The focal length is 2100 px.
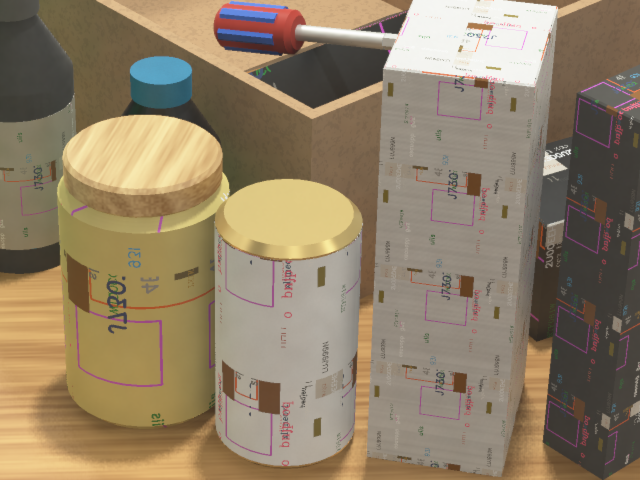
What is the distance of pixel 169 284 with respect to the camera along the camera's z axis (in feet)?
3.117

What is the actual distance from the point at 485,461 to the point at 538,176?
0.441 ft

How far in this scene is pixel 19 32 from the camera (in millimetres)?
1055

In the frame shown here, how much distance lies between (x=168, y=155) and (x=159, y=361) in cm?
9.6

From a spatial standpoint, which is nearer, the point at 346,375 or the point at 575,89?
the point at 346,375

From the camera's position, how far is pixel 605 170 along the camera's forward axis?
35.39 inches

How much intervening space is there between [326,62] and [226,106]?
164mm

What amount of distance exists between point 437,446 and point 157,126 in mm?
197

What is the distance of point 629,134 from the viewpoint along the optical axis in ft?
2.890

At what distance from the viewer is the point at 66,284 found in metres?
0.973

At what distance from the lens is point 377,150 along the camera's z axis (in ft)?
3.466

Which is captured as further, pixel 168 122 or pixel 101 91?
pixel 101 91

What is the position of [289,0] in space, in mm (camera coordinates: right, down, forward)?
(-20, -160, 1398)

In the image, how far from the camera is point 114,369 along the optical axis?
974mm

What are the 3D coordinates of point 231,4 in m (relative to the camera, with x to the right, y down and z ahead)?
(-0.052, -0.138, 1.229)

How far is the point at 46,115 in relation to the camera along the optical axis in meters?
1.068

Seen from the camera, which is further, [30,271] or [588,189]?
[30,271]
